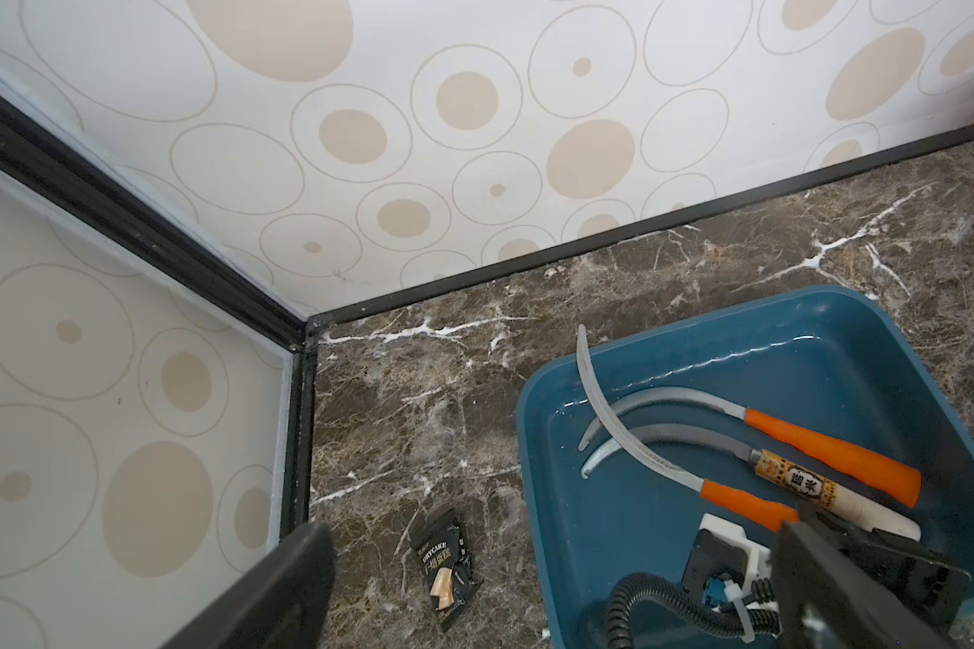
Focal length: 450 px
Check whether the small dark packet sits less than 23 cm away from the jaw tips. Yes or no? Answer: no
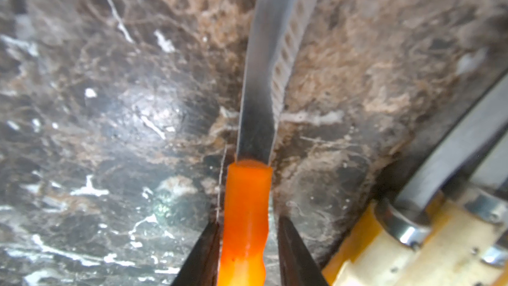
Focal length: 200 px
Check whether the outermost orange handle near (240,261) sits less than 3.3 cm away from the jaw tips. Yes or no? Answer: yes
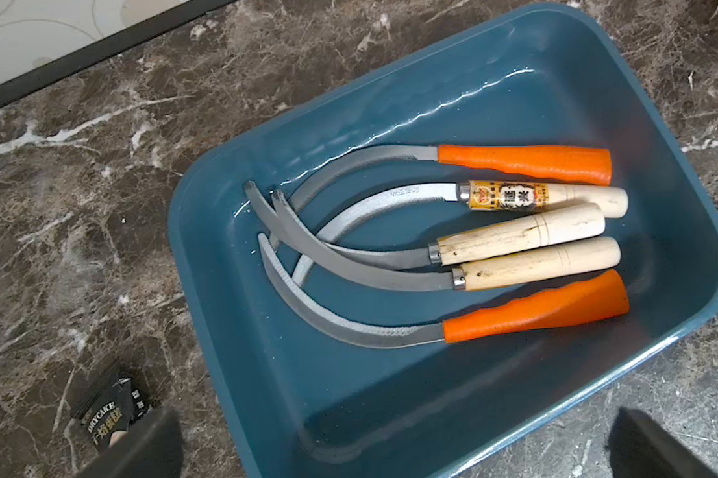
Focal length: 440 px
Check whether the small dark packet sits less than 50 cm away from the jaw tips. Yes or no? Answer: yes
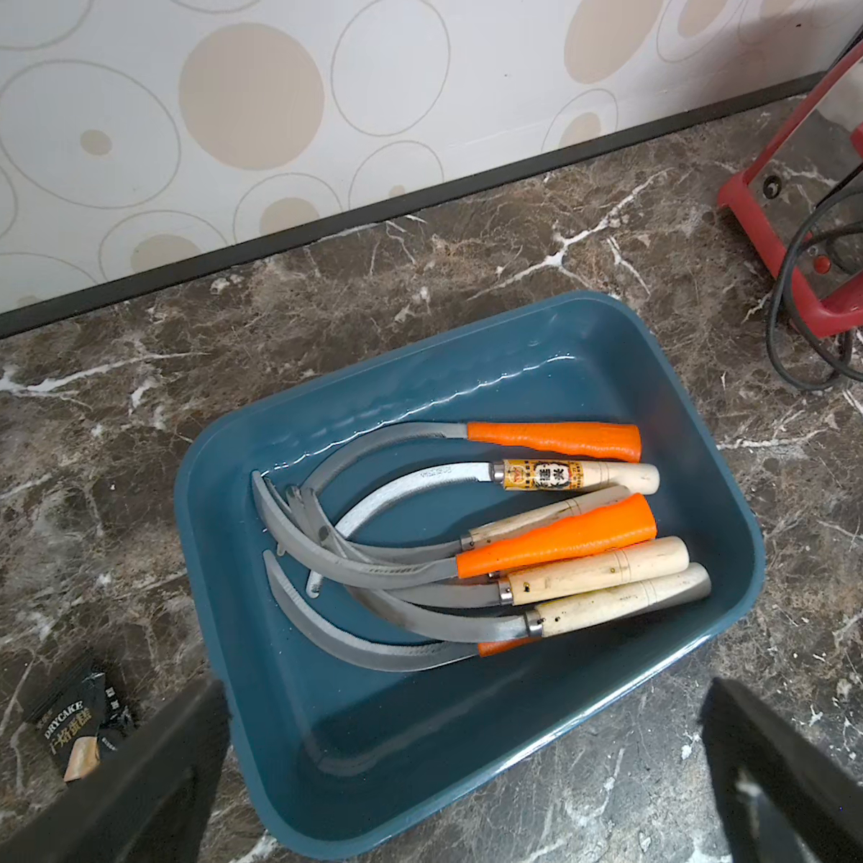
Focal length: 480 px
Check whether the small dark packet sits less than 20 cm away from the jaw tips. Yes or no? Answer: no
